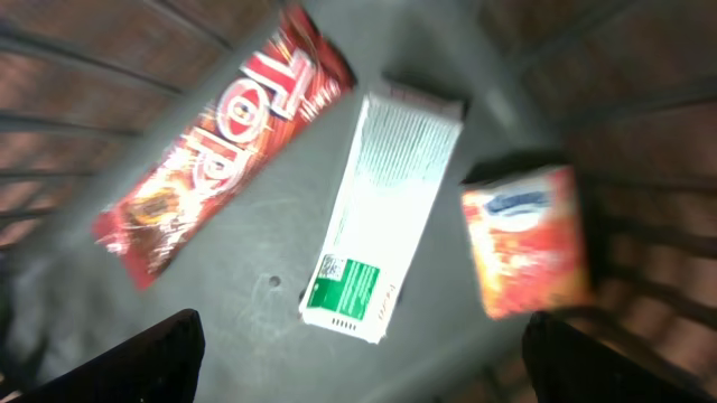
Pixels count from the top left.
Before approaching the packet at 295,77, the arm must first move 3cm left and 5cm up.
